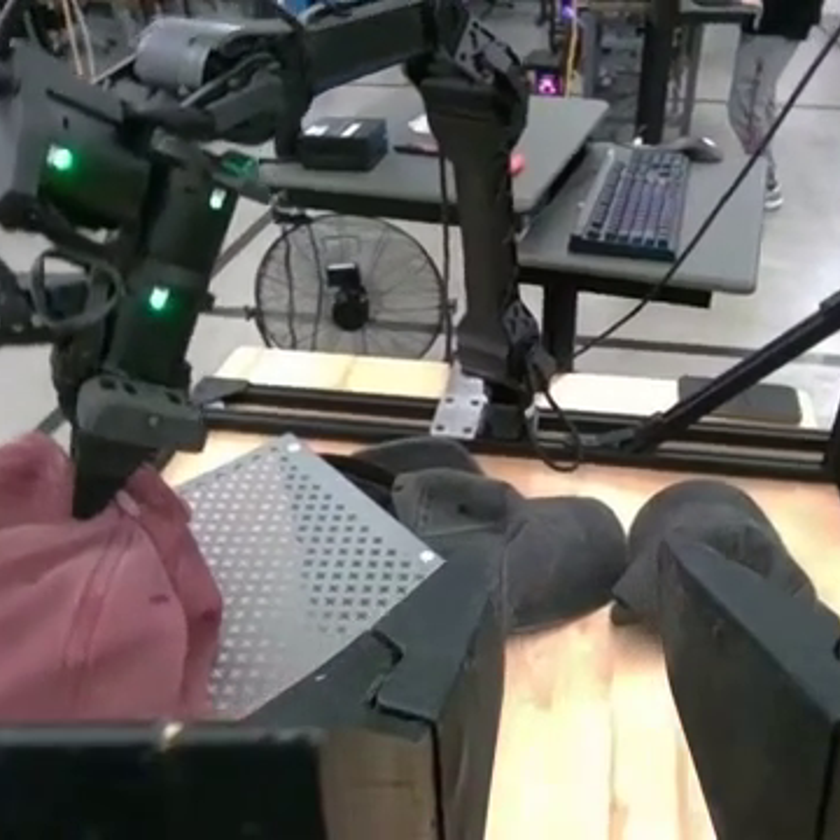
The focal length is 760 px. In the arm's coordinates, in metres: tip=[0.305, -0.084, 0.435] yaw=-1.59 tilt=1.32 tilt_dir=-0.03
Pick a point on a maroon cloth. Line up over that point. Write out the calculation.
Maroon cloth: at (47, 621)
Spot straight below the gripper: below the image
Offset right in the image ≈ -0.233 m
Offset up in the image ≈ 0.178 m
Image right, in the arm's axes = (cos(yaw), sin(yaw)) = (cos(-1.59), sin(-1.59)) = (-0.019, -1.000)
Image up, in the arm's axes = (-sin(yaw), cos(yaw)) = (1.000, -0.019)
Move = offset right · image right + offset up · image up = -0.233 · (-0.019, -1.000) + 0.178 · (1.000, -0.019) = (0.182, 0.230) m
Target = tip + move = (0.305, -0.084) + (0.182, 0.230) = (0.487, 0.146) m
Distance to move = √(0.182² + 0.230²) = 0.293 m
Lined up already (within 0.02 m)? 0.293 ≥ 0.02, so no
